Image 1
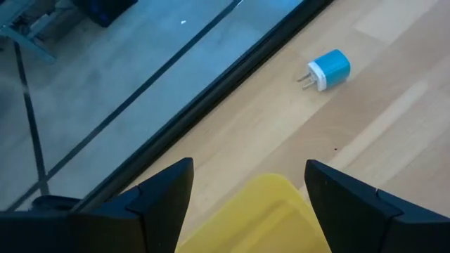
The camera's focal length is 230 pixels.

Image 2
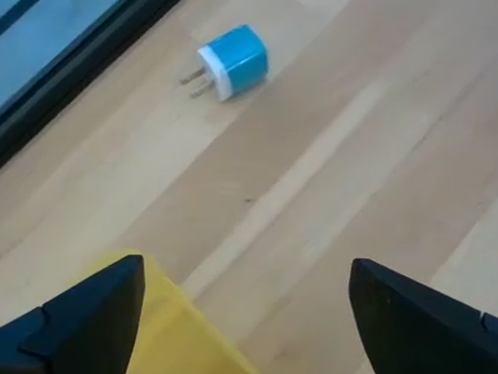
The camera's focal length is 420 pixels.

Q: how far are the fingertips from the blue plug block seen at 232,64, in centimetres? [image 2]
Distance is 16.6 centimeters.
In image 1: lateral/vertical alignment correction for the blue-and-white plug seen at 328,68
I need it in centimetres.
The move is 9.3 centimeters right and 3.4 centimeters up.
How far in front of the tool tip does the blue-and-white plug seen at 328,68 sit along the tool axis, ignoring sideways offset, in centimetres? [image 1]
The blue-and-white plug seen at 328,68 is 14.4 centimeters ahead.
